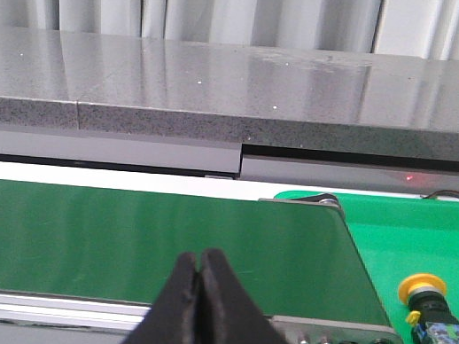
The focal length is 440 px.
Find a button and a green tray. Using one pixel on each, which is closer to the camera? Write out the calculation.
Button: pixel (430, 308), depth ≈ 34.8 cm
Green tray: pixel (440, 238), depth ≈ 49.5 cm
Depths: 34.8 < 49.5
Closer: button
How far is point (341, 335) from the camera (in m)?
0.267
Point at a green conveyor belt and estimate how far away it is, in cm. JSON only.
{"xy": [132, 238], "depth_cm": 34.3}
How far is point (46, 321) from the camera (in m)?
0.281
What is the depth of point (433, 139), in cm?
55.5
